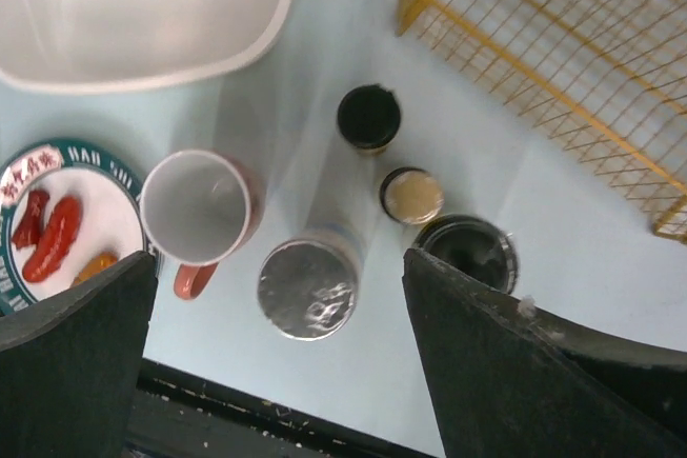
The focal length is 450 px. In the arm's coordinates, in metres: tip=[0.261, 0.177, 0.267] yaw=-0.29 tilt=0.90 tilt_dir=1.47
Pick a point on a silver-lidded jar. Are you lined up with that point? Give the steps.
Silver-lidded jar: pixel (308, 278)
Where the gripper would land if it went straight down: (327, 236)
Error right in the image ≈ -0.009 m
Error up in the image ≈ -0.022 m
Image right, in the arm's axes = (cos(yaw), sin(yaw)) = (cos(-0.29), sin(-0.29)) = (0.958, -0.286)
Image up, in the arm's axes = (-sin(yaw), cos(yaw)) = (0.286, 0.958)
Move = error right × image right + error up × image up = -0.009 × (0.958, -0.286) + (-0.022) × (0.286, 0.958) = (-0.015, -0.019) m
Target = tip + move = (0.261, 0.177) + (-0.015, -0.019) = (0.246, 0.158) m
Length of the move = √((-0.015)² + (-0.019)²) = 0.024 m
Lined up (within 0.02 m)? 0.024 ≥ 0.02, so no
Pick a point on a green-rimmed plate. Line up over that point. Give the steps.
Green-rimmed plate: pixel (67, 167)
Where the gripper would land if it went straight down: (327, 236)
Error right in the image ≈ -0.270 m
Error up in the image ≈ 0.056 m
Image right, in the arm's axes = (cos(yaw), sin(yaw)) = (cos(-0.29), sin(-0.29)) = (0.958, -0.286)
Image up, in the arm's axes = (-sin(yaw), cos(yaw)) = (0.286, 0.958)
Move = error right × image right + error up × image up = -0.270 × (0.958, -0.286) + 0.056 × (0.286, 0.958) = (-0.243, 0.131) m
Target = tip + move = (0.261, 0.177) + (-0.243, 0.131) = (0.018, 0.308) m
Length of the move = √((-0.243)² + 0.131²) = 0.276 m
Lined up before the move (within 0.02 m)? 0.276 ≥ 0.02, so no
